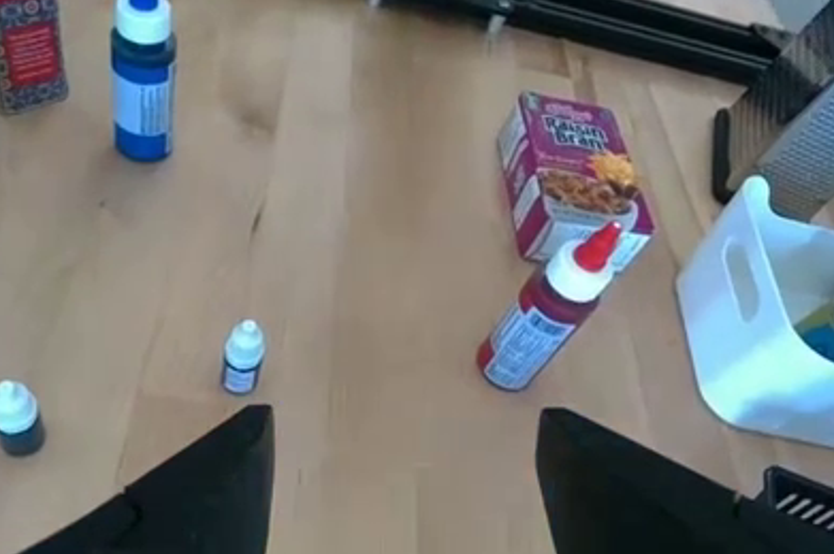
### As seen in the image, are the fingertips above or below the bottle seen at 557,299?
below

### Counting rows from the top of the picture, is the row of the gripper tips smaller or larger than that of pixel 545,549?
smaller

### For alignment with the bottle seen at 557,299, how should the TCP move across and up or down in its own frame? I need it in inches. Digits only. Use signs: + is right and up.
3.4, -2.0

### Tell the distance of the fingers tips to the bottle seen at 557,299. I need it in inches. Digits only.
9.3

